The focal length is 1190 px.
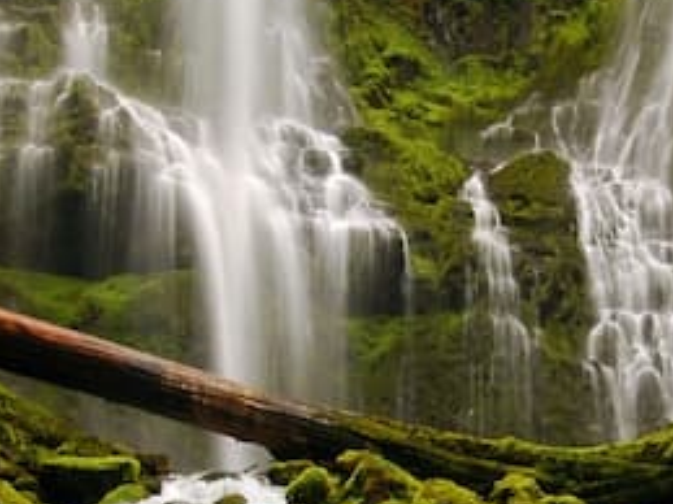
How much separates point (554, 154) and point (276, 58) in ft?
21.6

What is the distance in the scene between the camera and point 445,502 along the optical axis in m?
8.22

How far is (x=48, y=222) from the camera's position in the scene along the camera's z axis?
1806 cm

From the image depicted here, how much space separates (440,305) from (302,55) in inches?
357

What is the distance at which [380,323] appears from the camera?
1853cm

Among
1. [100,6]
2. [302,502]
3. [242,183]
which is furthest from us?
[100,6]

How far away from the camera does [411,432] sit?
10.3 metres

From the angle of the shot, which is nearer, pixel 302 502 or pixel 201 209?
pixel 302 502

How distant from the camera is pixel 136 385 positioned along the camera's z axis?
31.9 ft

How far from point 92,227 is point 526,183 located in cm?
769

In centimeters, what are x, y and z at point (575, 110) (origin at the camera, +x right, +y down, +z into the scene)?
(503, -298, 2466)

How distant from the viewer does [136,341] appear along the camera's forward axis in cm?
1736

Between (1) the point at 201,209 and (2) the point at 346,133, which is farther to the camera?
(2) the point at 346,133

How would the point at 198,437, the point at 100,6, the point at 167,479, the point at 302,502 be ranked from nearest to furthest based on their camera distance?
1. the point at 302,502
2. the point at 167,479
3. the point at 198,437
4. the point at 100,6

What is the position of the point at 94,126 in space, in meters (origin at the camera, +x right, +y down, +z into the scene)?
(-3.75, -1.97, 18.92)

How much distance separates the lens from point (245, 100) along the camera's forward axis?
24019 mm

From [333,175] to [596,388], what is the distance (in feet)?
20.6

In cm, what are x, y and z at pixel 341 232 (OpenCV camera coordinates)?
(10, -32, 1946)

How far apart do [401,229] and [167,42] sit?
24.9 feet

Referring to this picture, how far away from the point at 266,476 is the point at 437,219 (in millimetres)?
9471

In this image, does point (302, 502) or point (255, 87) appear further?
point (255, 87)

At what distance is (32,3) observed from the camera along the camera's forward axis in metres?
23.0

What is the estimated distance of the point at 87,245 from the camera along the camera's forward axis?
18.1 meters
